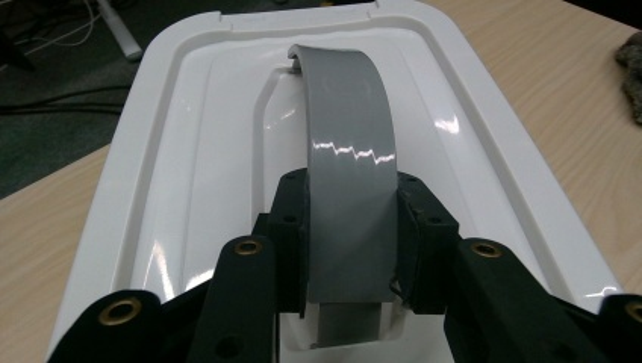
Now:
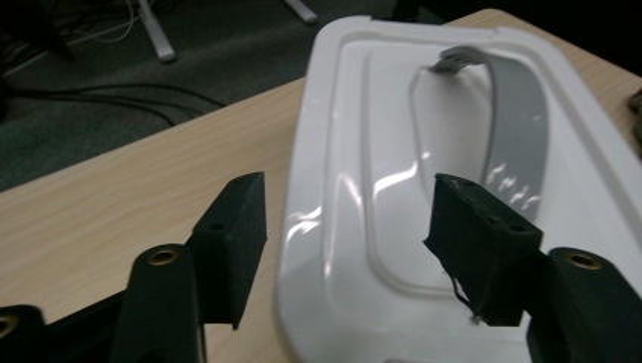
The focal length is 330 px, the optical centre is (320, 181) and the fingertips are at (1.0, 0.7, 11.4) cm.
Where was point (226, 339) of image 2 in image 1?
out of view
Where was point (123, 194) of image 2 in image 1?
[54, 229]
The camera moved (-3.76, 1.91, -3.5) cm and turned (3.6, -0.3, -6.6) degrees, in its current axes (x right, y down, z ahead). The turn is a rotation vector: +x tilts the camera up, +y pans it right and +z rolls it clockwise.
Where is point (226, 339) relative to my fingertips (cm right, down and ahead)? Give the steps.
Same point in image 1: out of view, so can't triangulate
Depth by eye ≈ 22.9 cm
Right of the camera ≈ -6.6 cm
Down from the camera ≈ 11.1 cm
From the fingertips = (right, down, depth) - fingertips = (-6.6, 11.1, 22.9) - (1.0, 0.7, 11.4) = (-7.6, 10.4, 11.5) cm
If I closed now, would that point be between the fingertips? no
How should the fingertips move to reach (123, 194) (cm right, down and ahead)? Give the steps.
Same point in image 1: (54, 229)
Lens distortion: small
With the camera's turn undone = (54, 229) rotated by (-3.6, 0.3, 6.6) degrees = (50, 219)
Disparity in x = 50 - 123 = -73 px
Pixels from centre = 50 - 320 = -270 px
Depth = (focal length * move right - pixels from centre * move ahead) / disparity = (330 * (-3.76) - (-270) * (-3.5)) / (-73) = (-1240.8 - 945) / (-73) = -2185.8 / (-73) = 29.9 cm
Right of the camera ≈ -18.1 cm
Down from the camera ≈ 1.2 cm
From the fingertips = (right, down, depth) - fingertips = (-18.1, 1.2, 29.9) - (1.0, 0.7, 11.4) = (-19.1, 0.5, 18.5) cm
If I closed now, would that point be between the fingertips? no
